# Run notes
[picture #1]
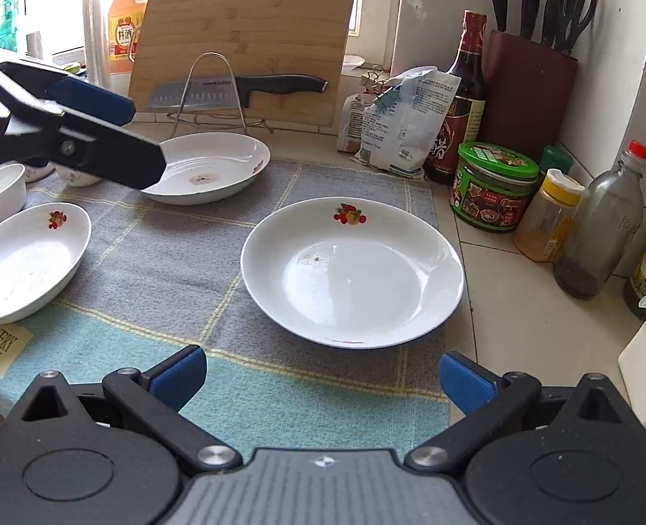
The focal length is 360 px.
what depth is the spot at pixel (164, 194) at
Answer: About 34.1 cm from the camera.
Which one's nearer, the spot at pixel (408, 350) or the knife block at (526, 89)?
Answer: Going with the spot at pixel (408, 350).
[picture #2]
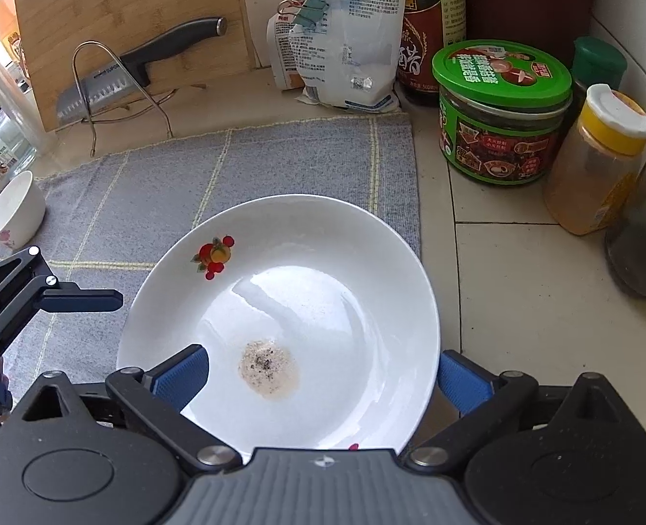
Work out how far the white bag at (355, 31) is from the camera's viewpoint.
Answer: Around 24.2 cm.
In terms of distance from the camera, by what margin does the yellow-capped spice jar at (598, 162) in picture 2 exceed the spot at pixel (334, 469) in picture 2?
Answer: The gap is 10.7 cm.
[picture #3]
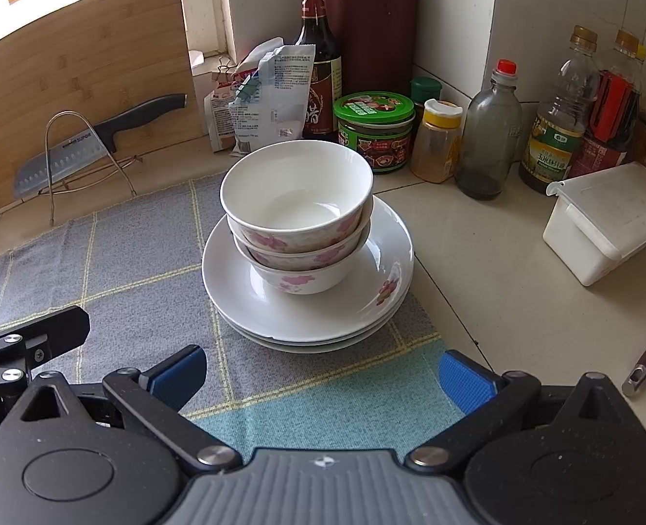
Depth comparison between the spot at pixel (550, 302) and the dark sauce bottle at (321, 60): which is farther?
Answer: the dark sauce bottle at (321, 60)
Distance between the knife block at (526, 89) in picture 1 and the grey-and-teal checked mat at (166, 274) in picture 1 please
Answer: About 45.7 cm.
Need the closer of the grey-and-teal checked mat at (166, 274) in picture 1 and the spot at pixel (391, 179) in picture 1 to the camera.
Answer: The grey-and-teal checked mat at (166, 274) in picture 1 sits closer.
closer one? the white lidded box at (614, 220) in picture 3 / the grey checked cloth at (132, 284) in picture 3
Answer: The white lidded box is in front.
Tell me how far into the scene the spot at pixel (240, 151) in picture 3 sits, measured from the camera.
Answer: The camera is 48.0 cm from the spot at pixel (240, 151) in picture 3.
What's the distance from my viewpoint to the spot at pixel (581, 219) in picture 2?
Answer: Close to 19.4 cm.
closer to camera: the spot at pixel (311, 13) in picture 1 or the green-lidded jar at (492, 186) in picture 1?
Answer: The green-lidded jar at (492, 186) in picture 1 is in front.
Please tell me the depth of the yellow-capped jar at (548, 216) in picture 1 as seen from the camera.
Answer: Roughly 32.2 cm from the viewpoint.
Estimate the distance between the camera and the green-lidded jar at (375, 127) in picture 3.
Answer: 38.7 cm or so.
